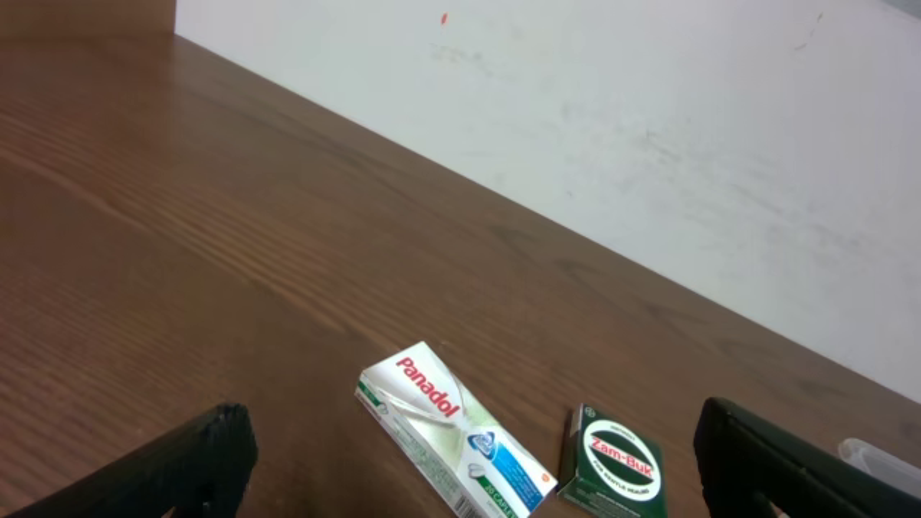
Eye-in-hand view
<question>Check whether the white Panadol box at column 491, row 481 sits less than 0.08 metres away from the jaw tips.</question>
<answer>No.</answer>
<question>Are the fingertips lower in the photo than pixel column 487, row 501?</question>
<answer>No.</answer>
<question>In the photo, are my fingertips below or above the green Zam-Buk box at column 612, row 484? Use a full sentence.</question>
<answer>In the photo, the fingertips are above the green Zam-Buk box at column 612, row 484.</answer>
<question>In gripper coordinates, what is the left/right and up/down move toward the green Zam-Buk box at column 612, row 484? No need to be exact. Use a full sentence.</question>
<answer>It's 4 inches to the right and 7 inches down in the gripper's frame.</answer>
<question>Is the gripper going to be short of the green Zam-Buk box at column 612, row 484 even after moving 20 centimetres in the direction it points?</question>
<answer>No.</answer>
